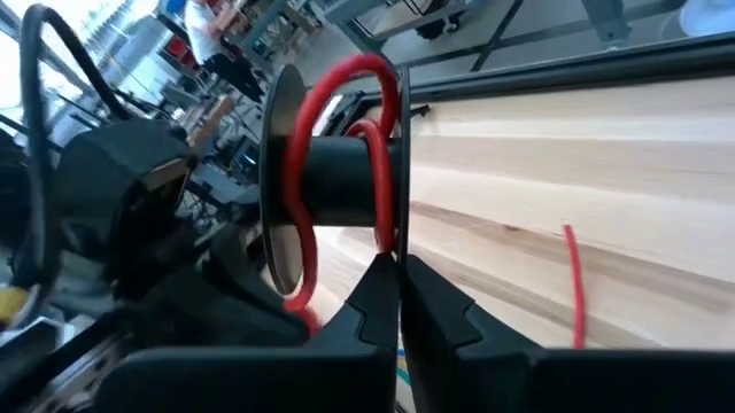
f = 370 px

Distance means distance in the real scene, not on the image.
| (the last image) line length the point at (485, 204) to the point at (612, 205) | 102 mm |
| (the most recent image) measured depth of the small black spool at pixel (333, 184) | 119 mm |
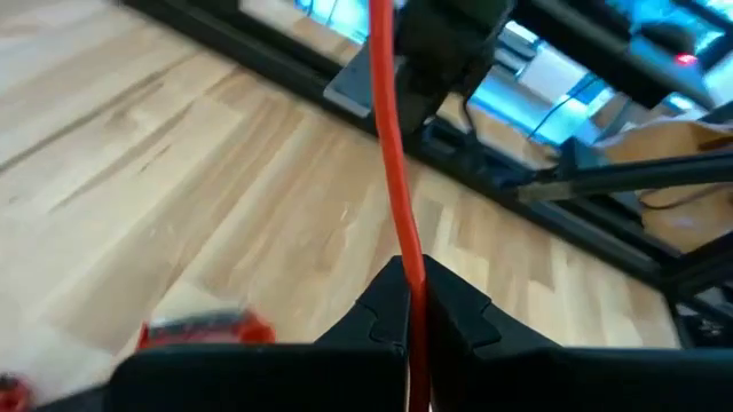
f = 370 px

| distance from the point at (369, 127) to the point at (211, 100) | 152 mm |
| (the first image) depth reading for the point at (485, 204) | 333 mm |
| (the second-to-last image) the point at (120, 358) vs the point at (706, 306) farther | the point at (706, 306) |
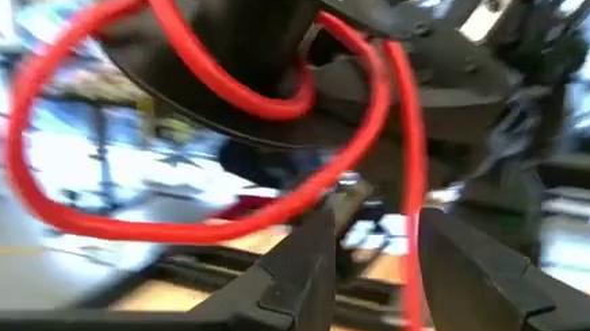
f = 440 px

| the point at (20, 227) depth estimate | 2562 mm |
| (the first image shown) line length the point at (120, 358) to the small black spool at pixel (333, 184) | 128 mm |
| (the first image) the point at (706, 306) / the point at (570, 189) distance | 113 mm |
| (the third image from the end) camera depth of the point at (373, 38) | 1936 mm |
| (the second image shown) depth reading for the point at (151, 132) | 290 mm |
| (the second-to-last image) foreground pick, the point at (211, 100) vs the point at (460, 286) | the point at (460, 286) |
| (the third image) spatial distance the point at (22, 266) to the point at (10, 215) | 687 mm |
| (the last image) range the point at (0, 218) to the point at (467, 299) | 3148 mm |
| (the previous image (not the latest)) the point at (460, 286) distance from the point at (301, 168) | 264 mm |
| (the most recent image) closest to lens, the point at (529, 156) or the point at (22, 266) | the point at (529, 156) |
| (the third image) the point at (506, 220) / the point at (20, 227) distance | 2806 mm |
